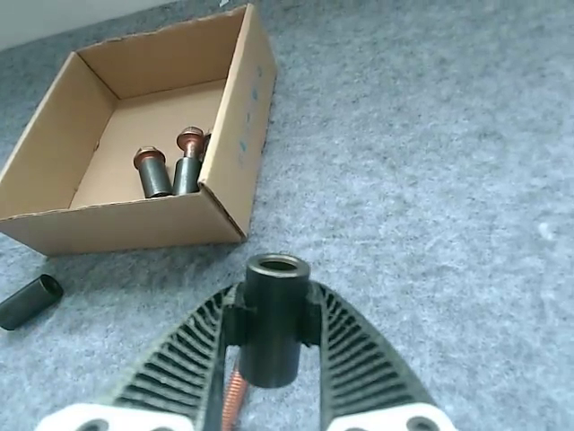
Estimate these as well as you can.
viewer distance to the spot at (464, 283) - 18.1 cm.
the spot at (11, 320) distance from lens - 23.7 cm.
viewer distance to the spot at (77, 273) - 25.6 cm.
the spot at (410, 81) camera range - 26.0 cm.
